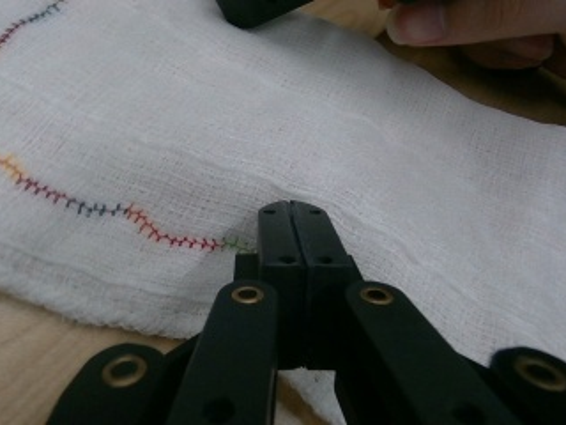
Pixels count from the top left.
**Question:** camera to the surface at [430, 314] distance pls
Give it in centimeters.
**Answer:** It's about 10.8 cm away.

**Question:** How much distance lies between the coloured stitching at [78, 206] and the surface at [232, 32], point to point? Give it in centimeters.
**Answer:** roughly 9.2 cm

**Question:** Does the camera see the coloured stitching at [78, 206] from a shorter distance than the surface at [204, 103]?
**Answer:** yep

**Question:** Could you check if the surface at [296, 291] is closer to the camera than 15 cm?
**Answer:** yep

